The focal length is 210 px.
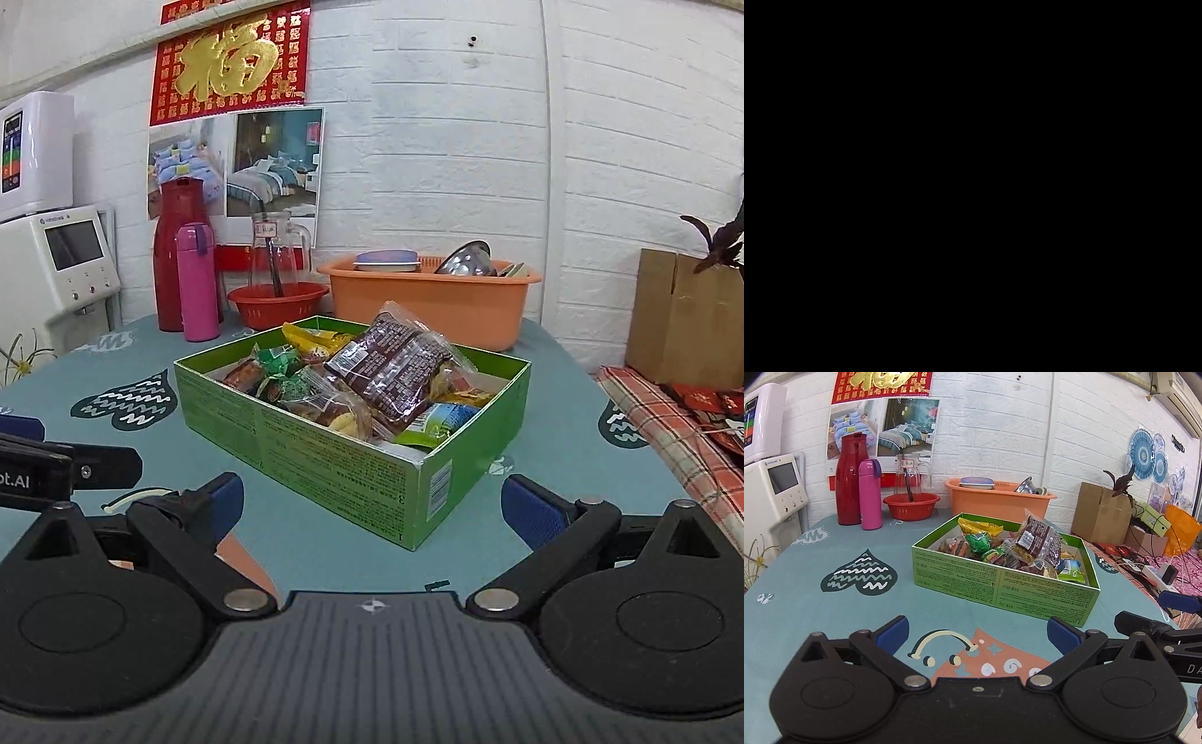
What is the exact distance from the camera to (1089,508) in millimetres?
798

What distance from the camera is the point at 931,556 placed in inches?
11.64

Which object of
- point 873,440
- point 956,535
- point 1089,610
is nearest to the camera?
point 1089,610

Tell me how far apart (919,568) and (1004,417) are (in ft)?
2.159

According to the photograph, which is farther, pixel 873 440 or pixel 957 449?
pixel 957 449

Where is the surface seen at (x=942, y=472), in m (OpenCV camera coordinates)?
(-0.129, -0.337, 0.692)

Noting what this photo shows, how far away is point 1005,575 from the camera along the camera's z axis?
27.4 cm

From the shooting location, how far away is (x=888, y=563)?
1.258 feet

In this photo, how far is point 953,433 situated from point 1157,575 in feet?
2.909

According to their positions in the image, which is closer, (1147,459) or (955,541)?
(955,541)

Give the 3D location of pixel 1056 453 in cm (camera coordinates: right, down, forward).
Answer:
(31.5, -46.8, 73.7)

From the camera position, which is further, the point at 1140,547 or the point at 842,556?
the point at 1140,547

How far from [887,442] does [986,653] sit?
2.264ft

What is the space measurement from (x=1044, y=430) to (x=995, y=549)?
0.665 metres

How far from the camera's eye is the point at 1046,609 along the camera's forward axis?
280 mm

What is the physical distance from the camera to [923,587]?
331 mm

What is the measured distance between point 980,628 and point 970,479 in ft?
1.591

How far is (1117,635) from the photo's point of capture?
0.858 ft

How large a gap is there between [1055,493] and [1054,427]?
28.8cm

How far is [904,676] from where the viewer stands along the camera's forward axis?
6.1cm

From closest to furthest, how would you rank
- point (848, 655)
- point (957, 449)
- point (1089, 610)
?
point (848, 655), point (1089, 610), point (957, 449)

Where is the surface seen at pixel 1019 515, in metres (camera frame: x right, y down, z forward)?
(0.111, -0.145, 0.569)

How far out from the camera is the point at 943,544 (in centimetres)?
35.4
